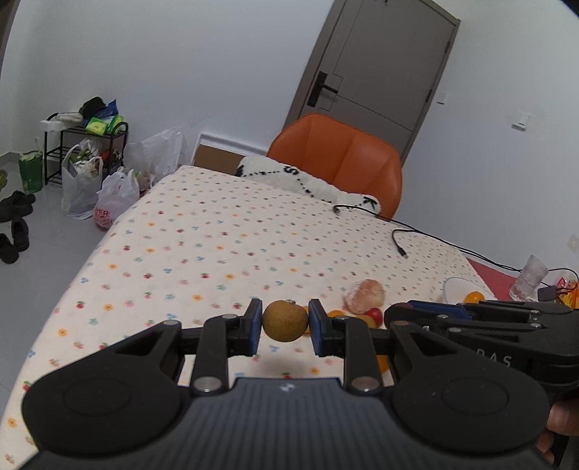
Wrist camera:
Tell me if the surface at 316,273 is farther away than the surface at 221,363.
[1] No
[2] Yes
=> 2
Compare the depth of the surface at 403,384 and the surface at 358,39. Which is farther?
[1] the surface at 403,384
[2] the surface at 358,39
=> 2
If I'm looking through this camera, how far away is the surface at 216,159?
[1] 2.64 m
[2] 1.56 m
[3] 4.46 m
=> 2
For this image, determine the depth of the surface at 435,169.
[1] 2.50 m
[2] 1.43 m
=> 2
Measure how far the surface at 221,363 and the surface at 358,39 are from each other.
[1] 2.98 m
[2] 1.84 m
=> 2
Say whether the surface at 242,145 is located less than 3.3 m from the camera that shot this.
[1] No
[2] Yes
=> 2
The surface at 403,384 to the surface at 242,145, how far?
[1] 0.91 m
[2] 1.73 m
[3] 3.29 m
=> 2
